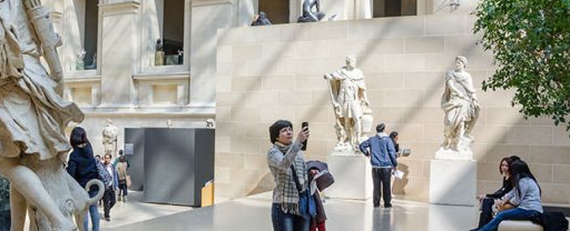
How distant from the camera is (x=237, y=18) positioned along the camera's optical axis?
21.2m

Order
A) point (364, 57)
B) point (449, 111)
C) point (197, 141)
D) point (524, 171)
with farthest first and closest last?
point (197, 141)
point (364, 57)
point (449, 111)
point (524, 171)

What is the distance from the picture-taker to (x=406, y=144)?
14.2 metres

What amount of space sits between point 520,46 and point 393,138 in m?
4.35

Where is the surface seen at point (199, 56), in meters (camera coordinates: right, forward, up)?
(-3.10, 21.48, 2.16)

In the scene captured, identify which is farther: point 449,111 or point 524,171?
point 449,111

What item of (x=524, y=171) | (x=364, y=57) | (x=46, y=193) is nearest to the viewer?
(x=46, y=193)

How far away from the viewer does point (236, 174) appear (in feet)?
52.8

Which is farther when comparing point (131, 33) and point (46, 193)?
point (131, 33)

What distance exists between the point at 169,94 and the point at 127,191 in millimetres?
4642

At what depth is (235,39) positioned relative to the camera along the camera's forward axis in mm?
16392

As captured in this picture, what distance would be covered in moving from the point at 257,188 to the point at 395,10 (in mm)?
13829

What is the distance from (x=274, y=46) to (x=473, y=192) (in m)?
6.47

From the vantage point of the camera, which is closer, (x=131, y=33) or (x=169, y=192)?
(x=169, y=192)

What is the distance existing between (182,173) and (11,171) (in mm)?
13588

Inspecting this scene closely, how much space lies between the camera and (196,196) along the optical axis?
57.0 feet

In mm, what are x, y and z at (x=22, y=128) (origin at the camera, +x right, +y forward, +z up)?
(-1822, 4070, -89)

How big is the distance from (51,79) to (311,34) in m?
11.4

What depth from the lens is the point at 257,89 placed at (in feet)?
52.4

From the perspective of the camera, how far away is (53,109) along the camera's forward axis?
4267 millimetres

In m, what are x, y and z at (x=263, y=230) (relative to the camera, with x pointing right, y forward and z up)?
(-0.33, 8.83, -1.73)

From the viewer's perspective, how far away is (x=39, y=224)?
423 cm

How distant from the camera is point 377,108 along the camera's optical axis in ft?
47.6
